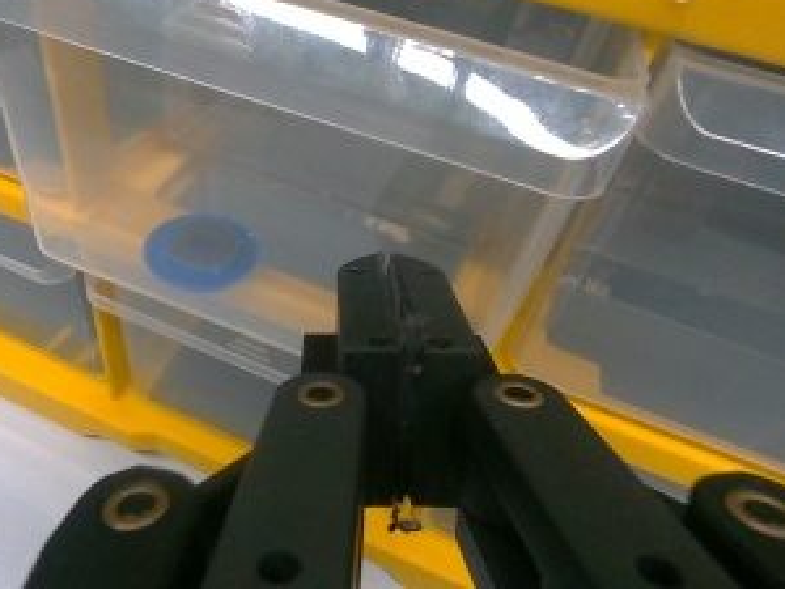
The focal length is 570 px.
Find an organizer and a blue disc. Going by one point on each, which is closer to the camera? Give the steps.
Organizer: pixel (705, 325), depth: about 11.7 cm
Blue disc: pixel (200, 247), depth: about 15.6 cm
Comparison: 11.7 < 15.6
Closer to the camera: organizer
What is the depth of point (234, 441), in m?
0.221
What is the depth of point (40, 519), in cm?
21.4
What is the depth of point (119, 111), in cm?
14.3
